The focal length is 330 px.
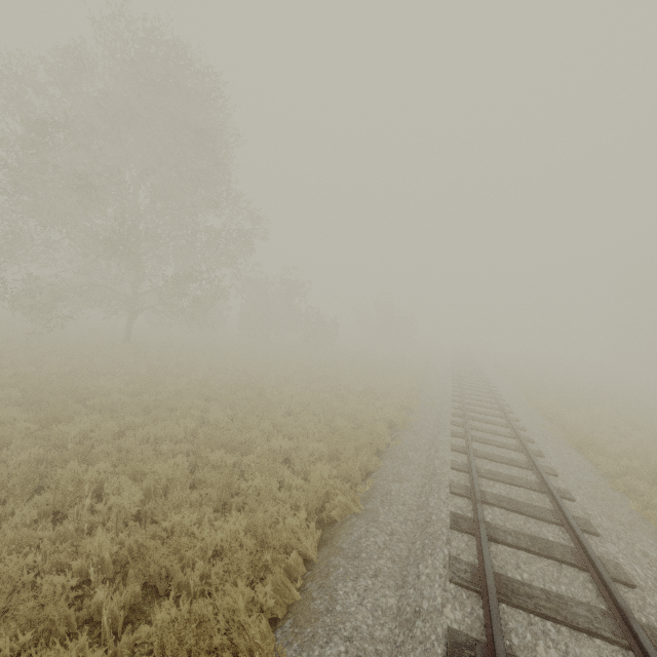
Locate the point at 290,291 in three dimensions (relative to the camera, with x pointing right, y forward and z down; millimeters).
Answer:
(-3624, 30922, -3527)

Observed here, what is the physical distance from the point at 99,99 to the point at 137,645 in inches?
824

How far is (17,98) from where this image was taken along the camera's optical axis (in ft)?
48.8

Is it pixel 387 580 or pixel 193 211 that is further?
pixel 193 211

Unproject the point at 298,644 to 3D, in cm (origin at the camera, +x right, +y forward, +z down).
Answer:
(-33, 357, 343)

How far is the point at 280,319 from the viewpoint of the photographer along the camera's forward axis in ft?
106

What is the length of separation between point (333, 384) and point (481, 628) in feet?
42.7

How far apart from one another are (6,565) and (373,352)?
29.1 meters

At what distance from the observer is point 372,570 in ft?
15.1

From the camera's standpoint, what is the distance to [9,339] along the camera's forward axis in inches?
695

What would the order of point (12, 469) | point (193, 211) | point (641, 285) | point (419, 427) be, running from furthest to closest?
point (641, 285) > point (193, 211) > point (419, 427) > point (12, 469)

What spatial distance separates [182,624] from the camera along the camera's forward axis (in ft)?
11.1

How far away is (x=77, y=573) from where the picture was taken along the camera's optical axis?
444 cm

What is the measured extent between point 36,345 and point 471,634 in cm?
2265

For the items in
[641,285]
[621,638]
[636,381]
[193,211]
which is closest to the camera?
[621,638]

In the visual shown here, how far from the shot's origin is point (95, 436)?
24.9ft

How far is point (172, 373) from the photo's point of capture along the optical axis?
1496 centimetres

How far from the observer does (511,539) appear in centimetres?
535

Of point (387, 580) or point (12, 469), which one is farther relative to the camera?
point (12, 469)

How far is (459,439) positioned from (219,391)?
8.87 metres

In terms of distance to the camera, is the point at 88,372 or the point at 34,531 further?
the point at 88,372

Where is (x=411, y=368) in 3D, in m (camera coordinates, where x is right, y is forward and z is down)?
(6.23, 24.75, 2.98)
